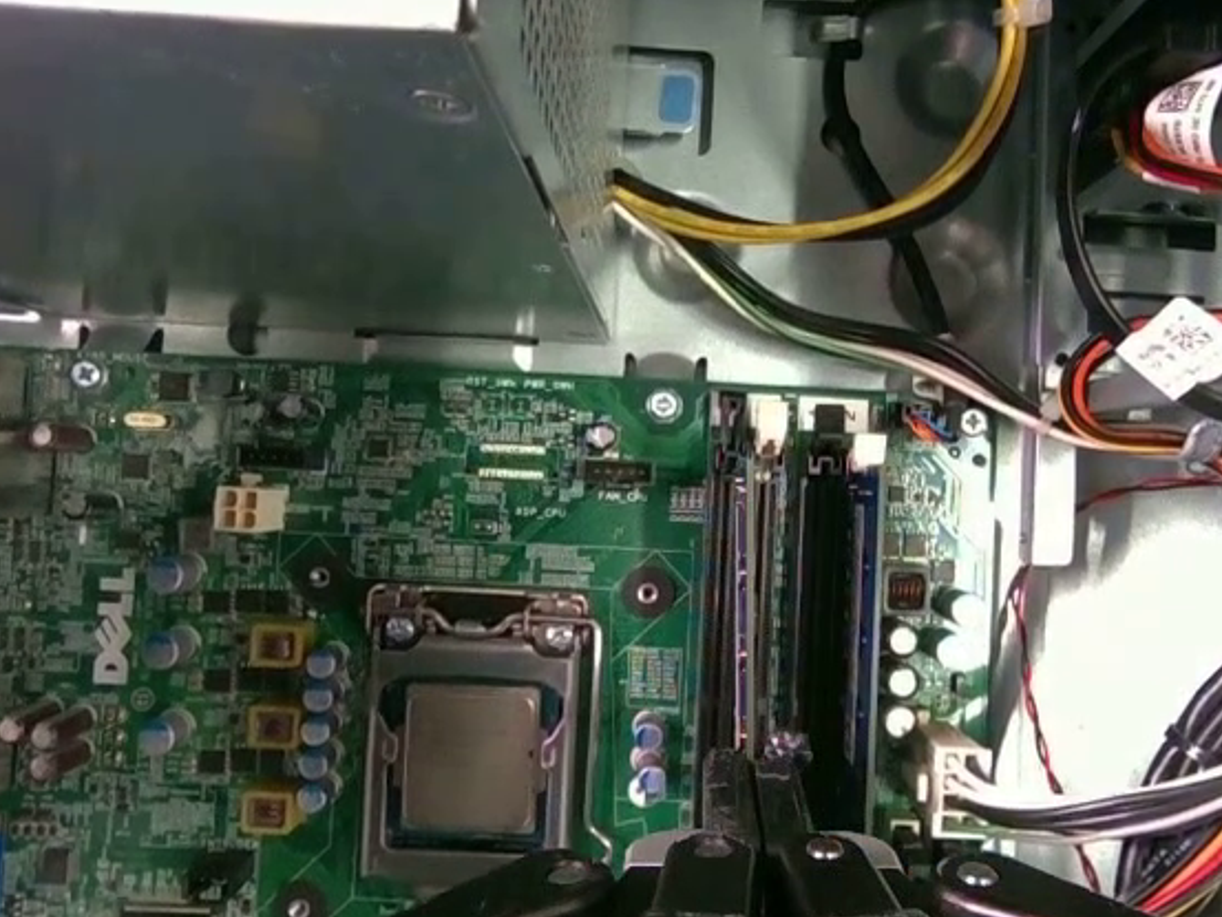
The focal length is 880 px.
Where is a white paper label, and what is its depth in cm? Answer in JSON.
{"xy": [1183, 350], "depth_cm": 13.5}
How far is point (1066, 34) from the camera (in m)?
0.22
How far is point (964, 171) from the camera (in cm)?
15.9
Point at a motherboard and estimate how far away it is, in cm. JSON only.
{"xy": [359, 633], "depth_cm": 19.9}
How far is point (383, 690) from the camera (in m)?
0.20
